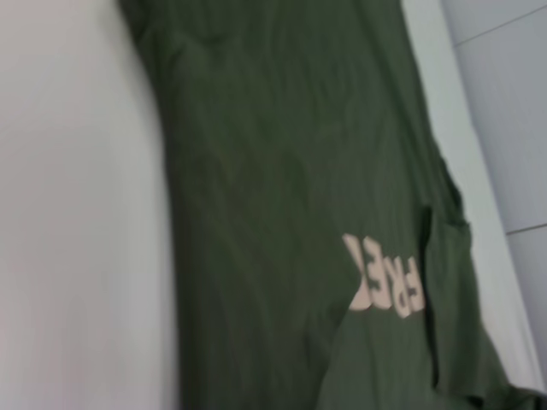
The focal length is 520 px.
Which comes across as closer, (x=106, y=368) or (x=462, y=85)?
(x=106, y=368)

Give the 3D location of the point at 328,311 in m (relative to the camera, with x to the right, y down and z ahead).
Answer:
(0.037, 0.063, 0.317)

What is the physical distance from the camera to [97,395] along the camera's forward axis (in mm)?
179

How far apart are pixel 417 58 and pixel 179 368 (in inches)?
25.27

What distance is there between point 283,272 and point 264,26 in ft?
0.585

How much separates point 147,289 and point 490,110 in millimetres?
938

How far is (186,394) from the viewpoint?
211 mm

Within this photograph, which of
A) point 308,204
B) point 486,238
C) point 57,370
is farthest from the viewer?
point 486,238

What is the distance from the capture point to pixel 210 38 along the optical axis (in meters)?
0.300

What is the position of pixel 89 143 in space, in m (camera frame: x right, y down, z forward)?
(-0.071, -0.026, 0.207)

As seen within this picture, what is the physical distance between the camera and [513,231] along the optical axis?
93.4cm

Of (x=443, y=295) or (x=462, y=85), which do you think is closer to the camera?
(x=443, y=295)

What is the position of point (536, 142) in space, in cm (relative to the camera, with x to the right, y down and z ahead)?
(47.9, -11.9, 94.0)

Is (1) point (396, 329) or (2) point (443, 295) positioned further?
(2) point (443, 295)

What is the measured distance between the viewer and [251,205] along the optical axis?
28.0cm

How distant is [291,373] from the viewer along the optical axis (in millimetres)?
268

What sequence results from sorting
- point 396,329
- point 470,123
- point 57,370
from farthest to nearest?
point 470,123, point 396,329, point 57,370

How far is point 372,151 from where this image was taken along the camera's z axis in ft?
1.538

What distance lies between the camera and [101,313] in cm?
18.9

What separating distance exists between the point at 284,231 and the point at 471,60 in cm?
87.8

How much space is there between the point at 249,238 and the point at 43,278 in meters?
0.114

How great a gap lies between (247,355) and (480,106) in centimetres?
90.8

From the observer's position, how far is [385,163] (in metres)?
0.490
